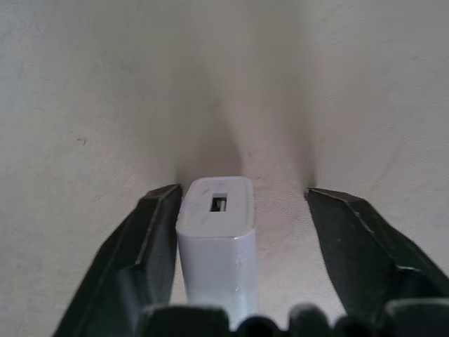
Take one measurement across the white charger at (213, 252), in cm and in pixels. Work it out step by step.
Real size ~ 2.2 cm
Endpoints: (179, 254), (255, 251)
Apparent size = sqrt((255 - 179)**2 + (254 - 251)**2) = 76 px
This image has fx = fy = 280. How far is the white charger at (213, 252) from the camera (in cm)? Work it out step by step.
Depth = focal length * real size / apparent size = 280 * 2.2 / 76 = 8.1 cm
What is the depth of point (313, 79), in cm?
9.1
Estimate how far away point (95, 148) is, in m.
0.104
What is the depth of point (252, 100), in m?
0.094
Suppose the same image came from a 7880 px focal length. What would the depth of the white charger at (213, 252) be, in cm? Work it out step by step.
Depth = focal length * real size / apparent size = 7880 * 2.2 / 76 = 228.1 cm
